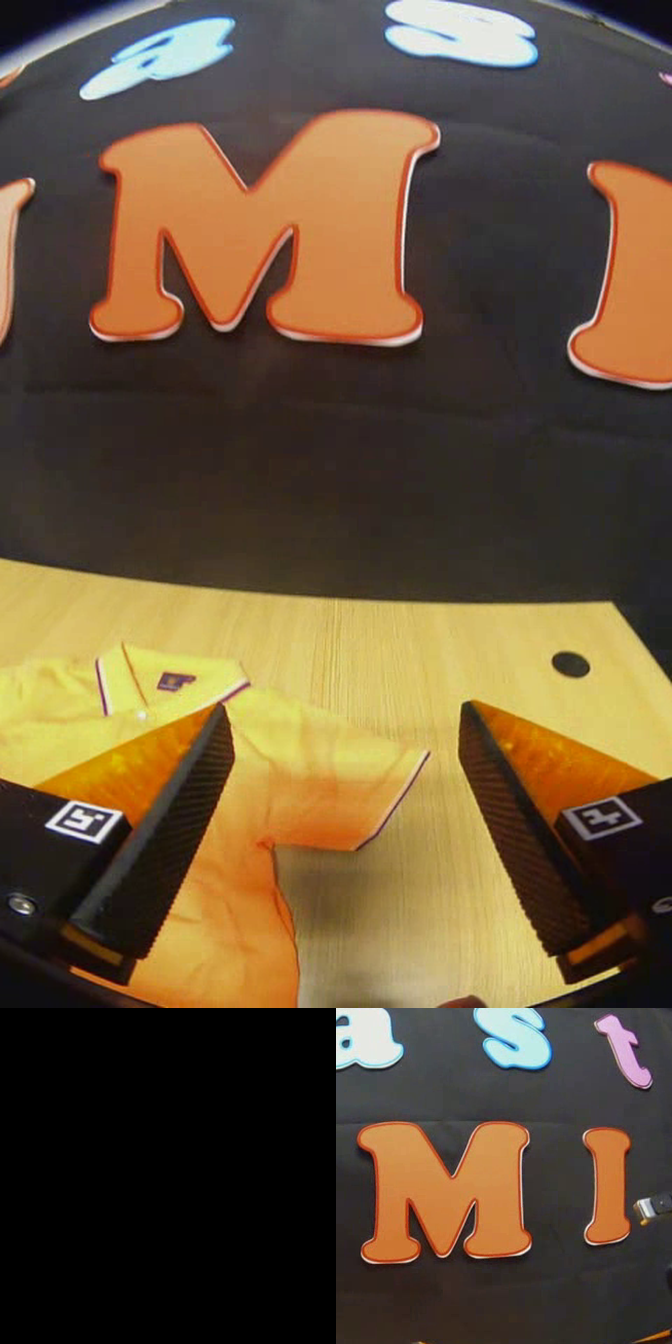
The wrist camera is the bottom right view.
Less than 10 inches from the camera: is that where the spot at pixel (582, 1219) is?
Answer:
nope
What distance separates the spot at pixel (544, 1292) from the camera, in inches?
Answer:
30.3 inches
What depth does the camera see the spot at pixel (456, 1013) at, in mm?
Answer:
819 millimeters
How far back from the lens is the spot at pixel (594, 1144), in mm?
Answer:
868 millimeters
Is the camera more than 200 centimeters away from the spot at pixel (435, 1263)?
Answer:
nope
